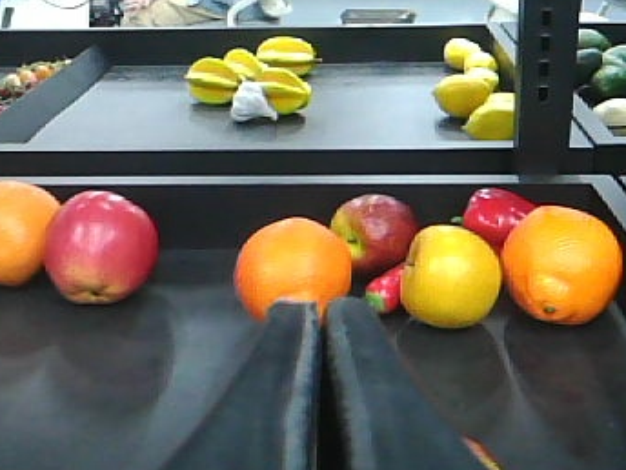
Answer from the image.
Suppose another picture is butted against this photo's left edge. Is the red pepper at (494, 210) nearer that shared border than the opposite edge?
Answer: no
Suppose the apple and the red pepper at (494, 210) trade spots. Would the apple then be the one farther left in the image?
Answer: no
